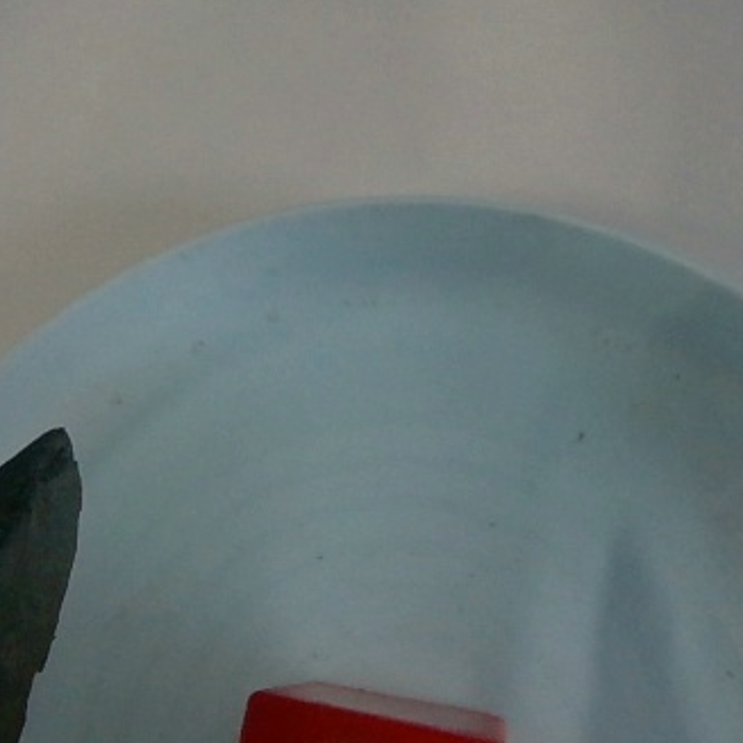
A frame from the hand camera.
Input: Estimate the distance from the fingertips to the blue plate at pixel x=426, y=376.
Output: Close to 5.9 centimetres.
